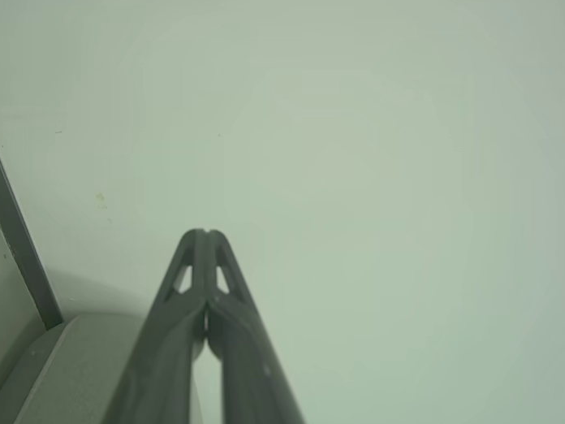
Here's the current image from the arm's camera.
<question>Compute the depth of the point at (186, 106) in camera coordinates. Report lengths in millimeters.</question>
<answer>548 millimeters</answer>
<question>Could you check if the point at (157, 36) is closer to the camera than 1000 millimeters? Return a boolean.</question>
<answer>True</answer>
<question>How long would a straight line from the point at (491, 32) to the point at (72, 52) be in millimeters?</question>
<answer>522 millimeters</answer>
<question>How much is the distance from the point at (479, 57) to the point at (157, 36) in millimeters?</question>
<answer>394 millimeters</answer>
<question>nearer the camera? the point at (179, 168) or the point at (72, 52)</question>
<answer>The point at (72, 52)</answer>
